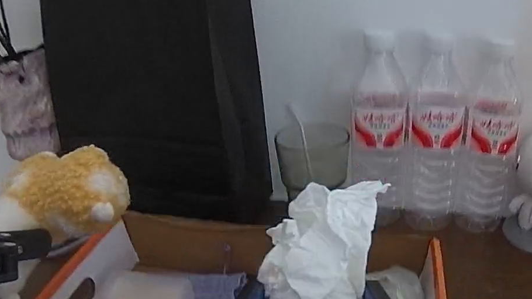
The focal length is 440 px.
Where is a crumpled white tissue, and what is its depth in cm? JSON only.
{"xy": [321, 281], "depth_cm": 12.2}
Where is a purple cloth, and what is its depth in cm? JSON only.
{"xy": [216, 287], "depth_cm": 39.5}
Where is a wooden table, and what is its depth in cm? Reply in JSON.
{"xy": [517, 263], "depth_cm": 42.5}
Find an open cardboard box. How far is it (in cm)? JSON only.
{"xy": [196, 246], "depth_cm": 41.8}
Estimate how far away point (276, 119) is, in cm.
51.9
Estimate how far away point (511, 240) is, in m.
0.457
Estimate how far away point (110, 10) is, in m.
0.391
